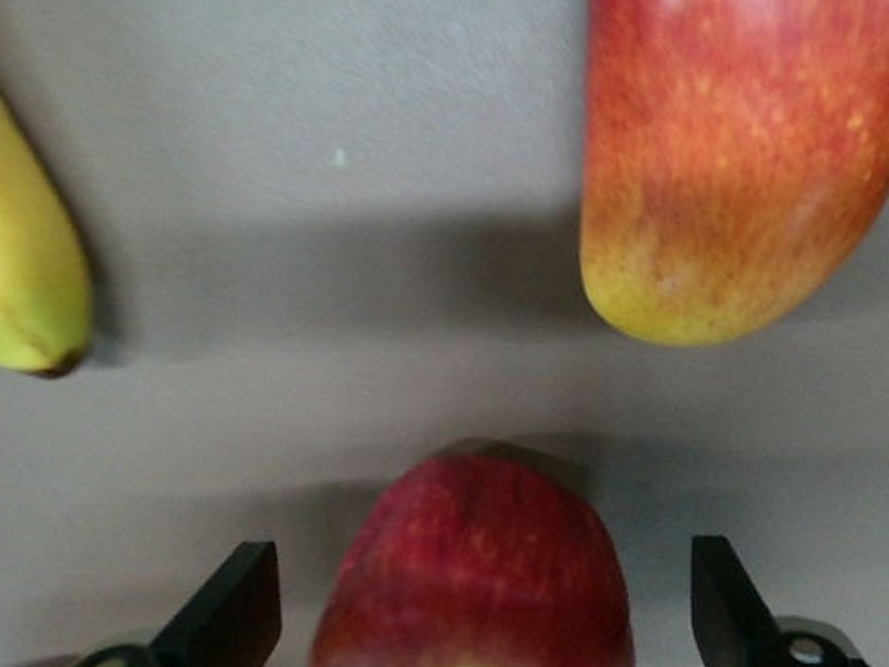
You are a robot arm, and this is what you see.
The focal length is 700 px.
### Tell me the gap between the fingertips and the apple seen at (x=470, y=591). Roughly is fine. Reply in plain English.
The gap is 3 centimetres.

